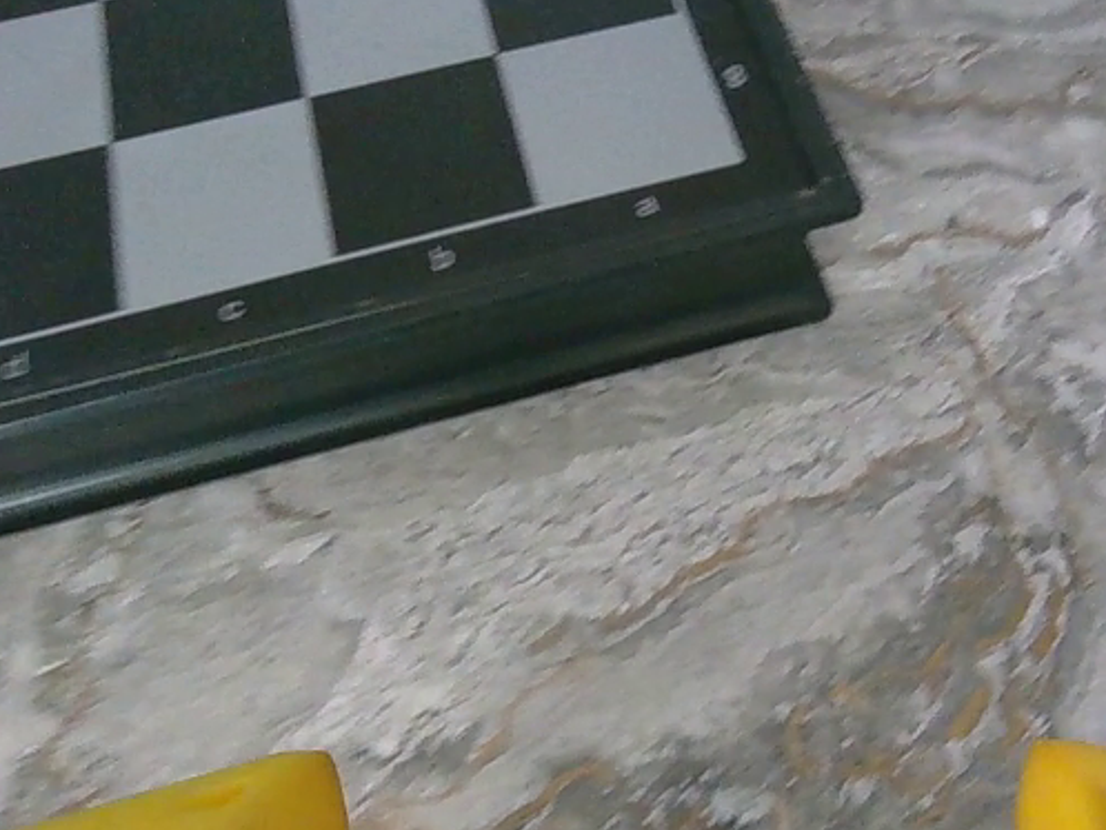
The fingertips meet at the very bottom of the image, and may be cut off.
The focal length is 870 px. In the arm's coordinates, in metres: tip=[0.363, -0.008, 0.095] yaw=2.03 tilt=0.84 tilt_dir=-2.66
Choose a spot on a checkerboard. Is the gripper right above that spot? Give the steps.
Checkerboard: at (212, 112)
Where the gripper would land: (691, 808)
Error right in the picture ≈ -0.093 m
Error up in the picture ≈ 0.132 m
Picture right, in the arm's axes = (cos(yaw), sin(yaw)) = (cos(2.03), sin(2.03)) = (-0.443, 0.896)
Picture up, in the arm's axes = (-sin(yaw), cos(yaw)) = (-0.896, -0.443)
Move = error right × picture right + error up × picture up = -0.093 × (-0.443, 0.896) + 0.132 × (-0.896, -0.443) = (-0.077, -0.142) m
New position = tip + move = (0.363, -0.008) + (-0.077, -0.142) = (0.286, -0.150) m
Distance to move = √((-0.077)² + (-0.142)²) = 0.162 m
Lined up (within 0.02 m)? 0.162 ≥ 0.02, so no
